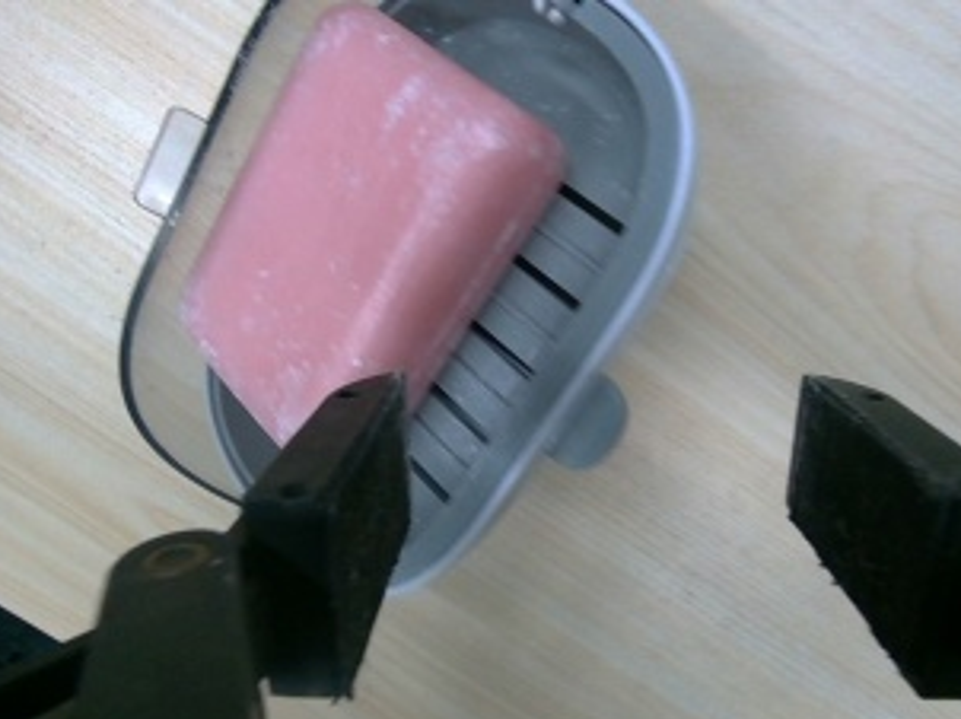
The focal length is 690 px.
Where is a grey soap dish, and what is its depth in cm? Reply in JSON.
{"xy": [571, 55], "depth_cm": 15.7}
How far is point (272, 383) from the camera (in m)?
0.158
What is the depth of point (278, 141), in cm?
15.2
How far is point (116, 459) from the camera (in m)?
0.207
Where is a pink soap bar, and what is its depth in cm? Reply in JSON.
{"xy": [402, 176], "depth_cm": 14.3}
